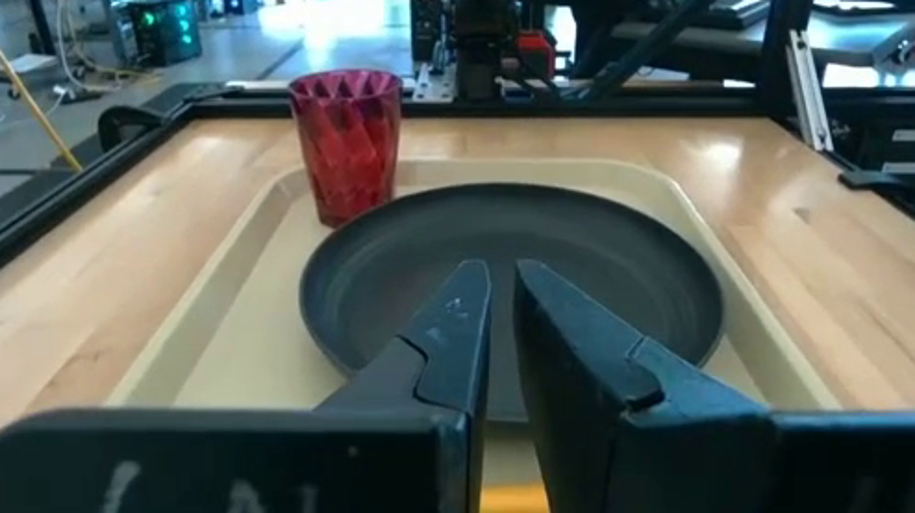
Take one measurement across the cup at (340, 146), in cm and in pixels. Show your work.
Actual span ≈ 7.8 cm
Endpoints: (302, 156), (400, 132)
Span in the image = sqrt((400 - 302)^2 + (156 - 132)^2) = 101 px
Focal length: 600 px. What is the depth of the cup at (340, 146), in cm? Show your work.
Depth = focal length * actual span / span in the image = 600 * 7.8 / 101 = 46.3 cm
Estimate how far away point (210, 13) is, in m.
5.25
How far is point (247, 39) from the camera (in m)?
4.81
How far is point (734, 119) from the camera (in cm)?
73.3
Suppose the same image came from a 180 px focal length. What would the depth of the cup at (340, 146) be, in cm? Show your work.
Depth = focal length * actual span / span in the image = 180 * 7.8 / 101 = 13.9 cm
